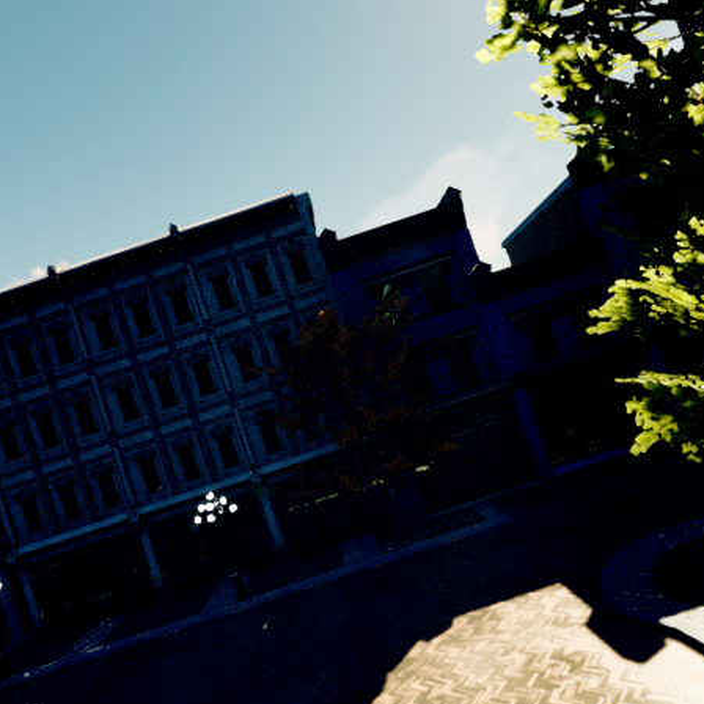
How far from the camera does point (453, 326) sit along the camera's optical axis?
19740 millimetres

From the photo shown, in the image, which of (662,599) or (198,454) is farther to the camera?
(198,454)

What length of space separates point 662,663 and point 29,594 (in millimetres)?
21120

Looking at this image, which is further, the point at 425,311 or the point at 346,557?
the point at 425,311

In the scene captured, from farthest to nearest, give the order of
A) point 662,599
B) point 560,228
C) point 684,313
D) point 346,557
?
point 560,228 → point 346,557 → point 662,599 → point 684,313

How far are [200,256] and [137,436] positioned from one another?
7.53 meters

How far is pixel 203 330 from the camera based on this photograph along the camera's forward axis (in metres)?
19.7

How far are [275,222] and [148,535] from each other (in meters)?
13.3

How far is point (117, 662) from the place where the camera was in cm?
1424

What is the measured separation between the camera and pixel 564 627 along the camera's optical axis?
935cm

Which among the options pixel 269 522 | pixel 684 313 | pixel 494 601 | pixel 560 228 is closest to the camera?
pixel 684 313

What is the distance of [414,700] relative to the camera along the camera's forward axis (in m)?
8.46

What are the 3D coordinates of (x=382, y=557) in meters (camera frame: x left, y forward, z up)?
(-0.98, 15.99, -6.69)

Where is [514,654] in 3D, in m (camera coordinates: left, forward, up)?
(-2.95, 8.96, -5.53)

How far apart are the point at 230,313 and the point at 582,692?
1646cm

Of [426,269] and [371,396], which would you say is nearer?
[371,396]

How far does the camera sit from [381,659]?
33.2 feet

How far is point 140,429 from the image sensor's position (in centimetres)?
1922

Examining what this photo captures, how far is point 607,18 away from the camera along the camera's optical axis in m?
7.03

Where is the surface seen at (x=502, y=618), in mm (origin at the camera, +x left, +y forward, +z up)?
(-3133, 10340, -5599)

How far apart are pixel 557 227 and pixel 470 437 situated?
34.9ft

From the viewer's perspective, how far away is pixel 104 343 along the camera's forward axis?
19719 millimetres

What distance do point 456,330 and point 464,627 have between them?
11327mm
